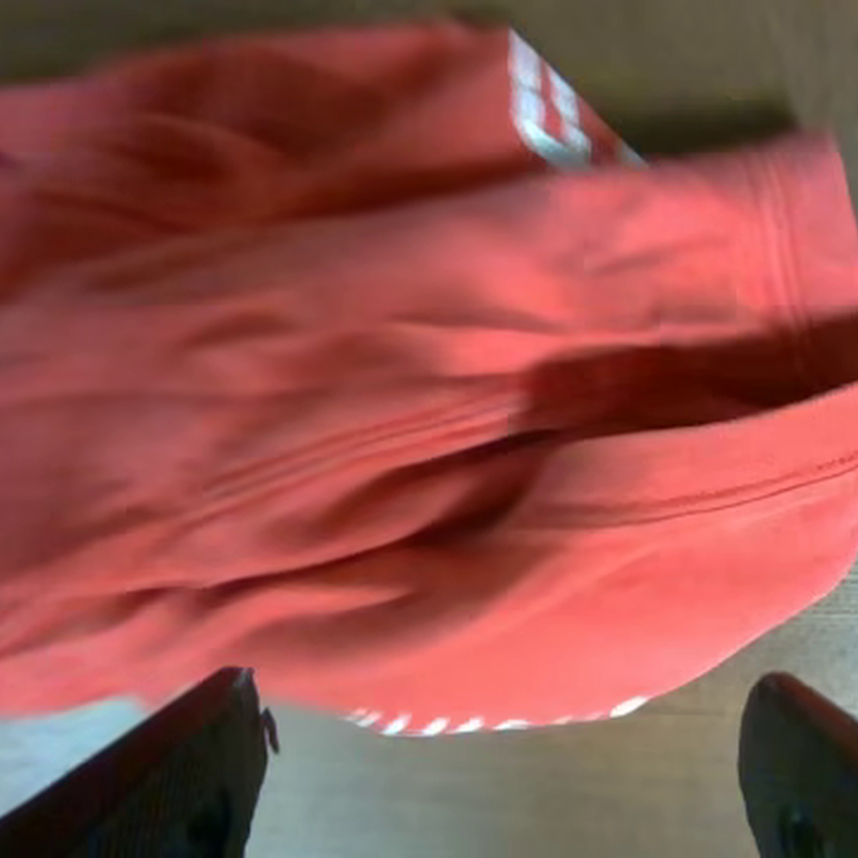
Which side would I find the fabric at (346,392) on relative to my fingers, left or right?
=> left
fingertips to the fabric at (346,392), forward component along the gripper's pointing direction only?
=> 8.2 centimetres
